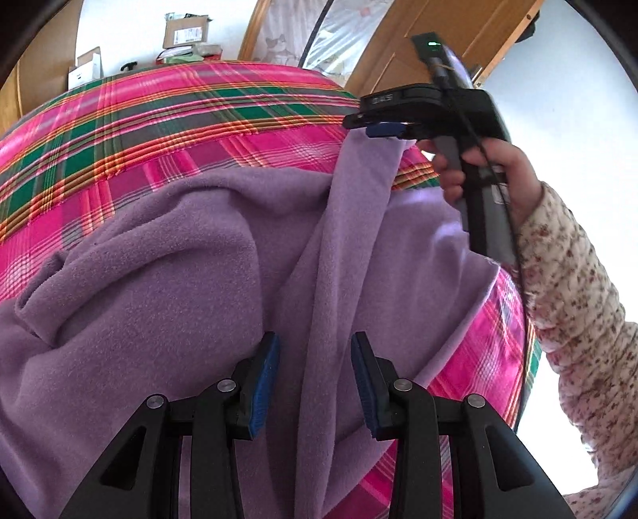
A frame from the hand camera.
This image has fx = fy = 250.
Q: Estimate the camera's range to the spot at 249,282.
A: Roughly 4.4in.
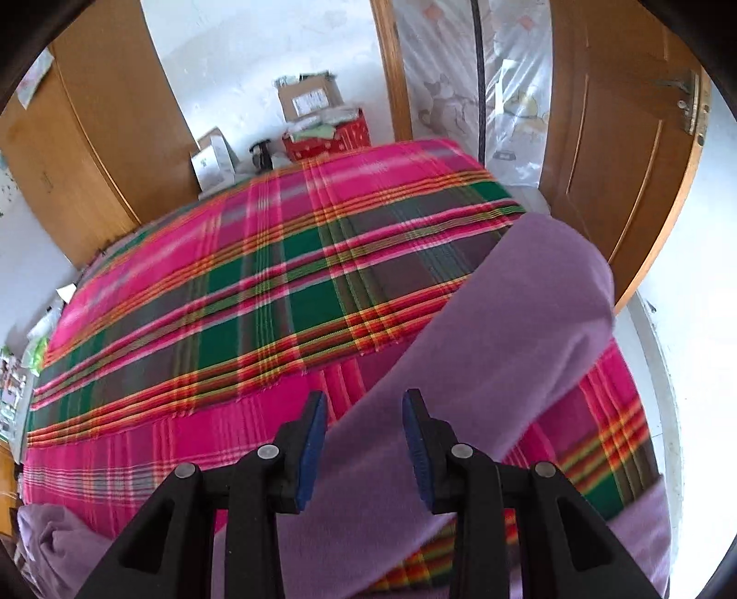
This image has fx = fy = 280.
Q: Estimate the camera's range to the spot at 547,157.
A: Roughly 43.9in.
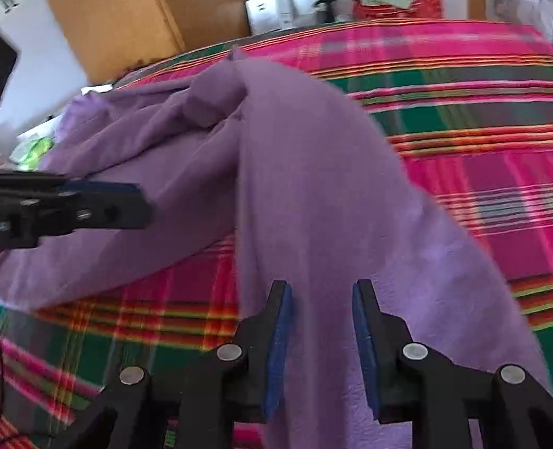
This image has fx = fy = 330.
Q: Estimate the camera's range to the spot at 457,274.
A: Roughly 5.6in.
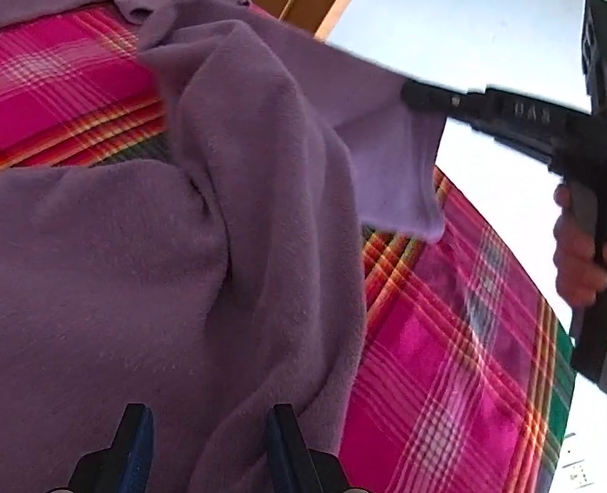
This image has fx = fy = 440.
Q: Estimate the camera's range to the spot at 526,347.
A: Roughly 10.8in.
